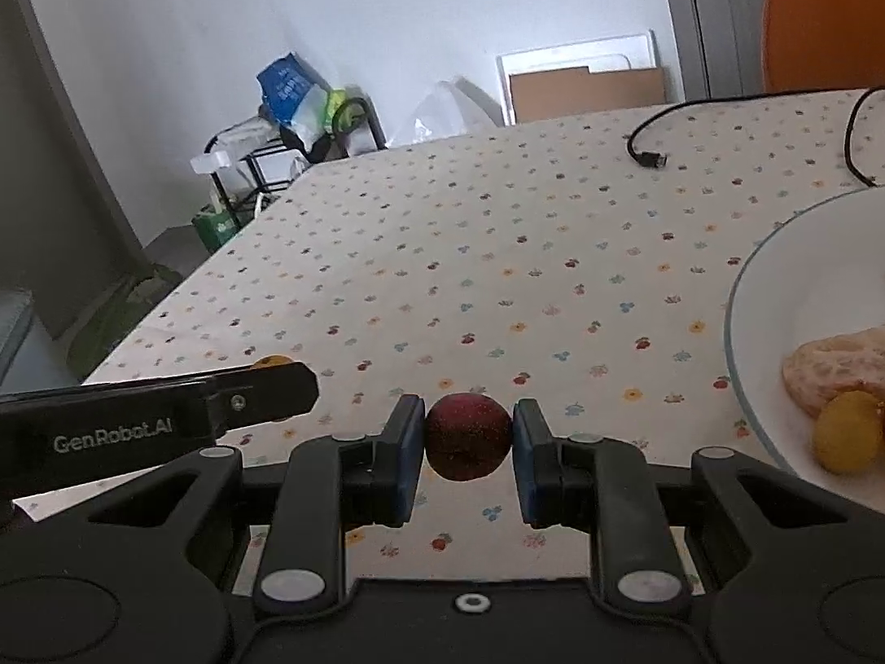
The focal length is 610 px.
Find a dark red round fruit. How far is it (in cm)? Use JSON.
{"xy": [466, 427], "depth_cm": 12.3}
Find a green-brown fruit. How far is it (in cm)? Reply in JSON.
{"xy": [851, 431], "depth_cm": 15.7}
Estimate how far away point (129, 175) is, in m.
2.44
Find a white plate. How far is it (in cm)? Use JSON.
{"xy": [823, 276], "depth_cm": 23.1}
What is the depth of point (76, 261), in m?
2.30
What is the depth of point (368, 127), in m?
1.98
